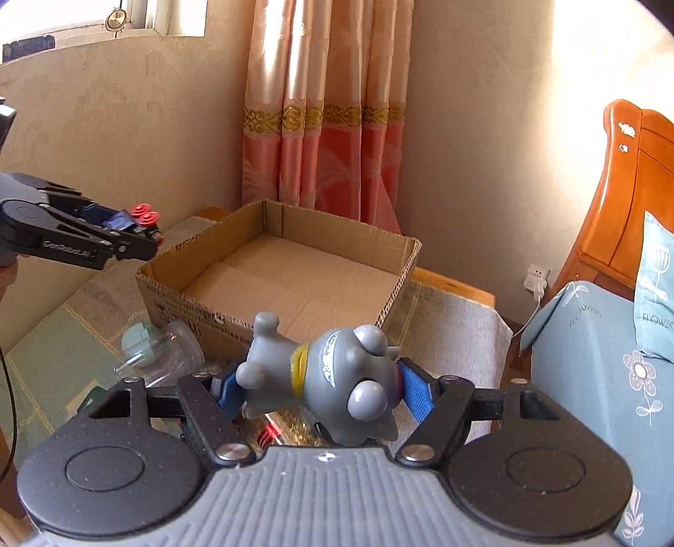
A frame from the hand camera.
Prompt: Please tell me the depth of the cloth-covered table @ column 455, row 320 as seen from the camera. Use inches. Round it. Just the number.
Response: 16

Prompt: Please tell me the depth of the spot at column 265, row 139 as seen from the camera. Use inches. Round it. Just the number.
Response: 22

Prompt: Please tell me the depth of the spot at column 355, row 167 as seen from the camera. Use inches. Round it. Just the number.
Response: 29

